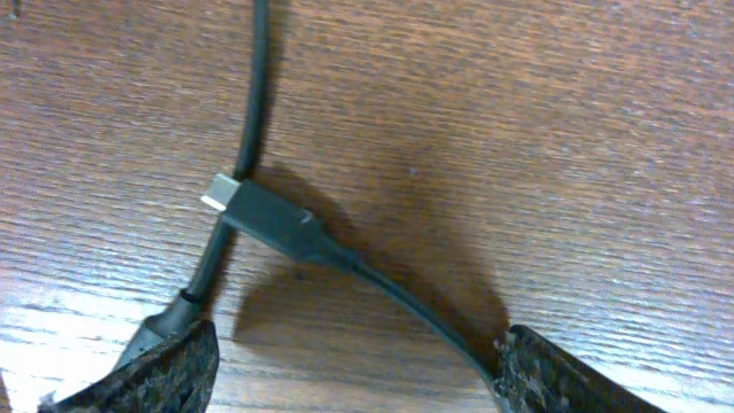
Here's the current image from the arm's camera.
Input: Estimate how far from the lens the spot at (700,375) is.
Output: 9.6 cm
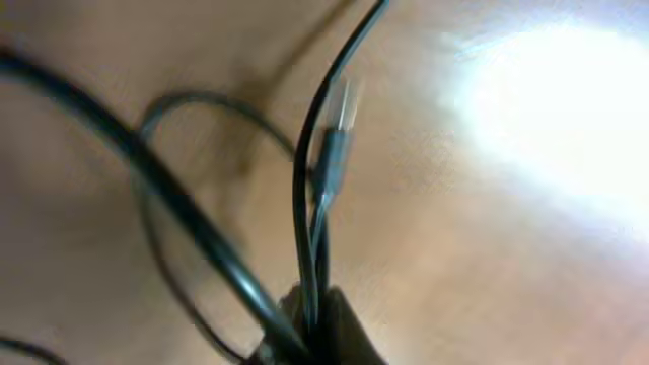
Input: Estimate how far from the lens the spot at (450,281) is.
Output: 14.2 cm
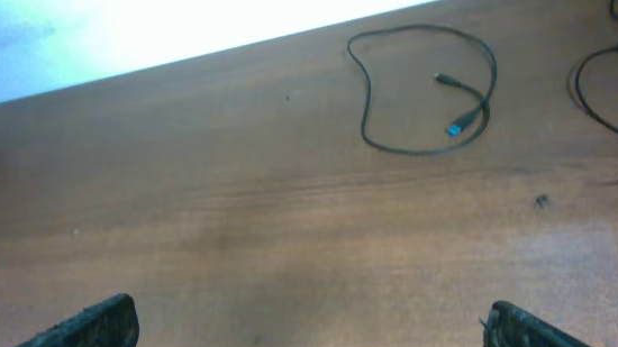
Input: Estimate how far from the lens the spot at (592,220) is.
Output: 33.8 cm
